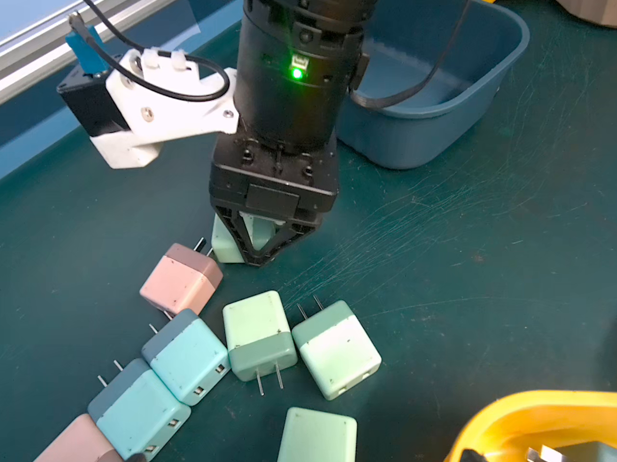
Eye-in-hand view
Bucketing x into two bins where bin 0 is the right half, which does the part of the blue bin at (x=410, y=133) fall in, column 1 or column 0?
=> column 0
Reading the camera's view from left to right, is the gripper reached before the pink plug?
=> no
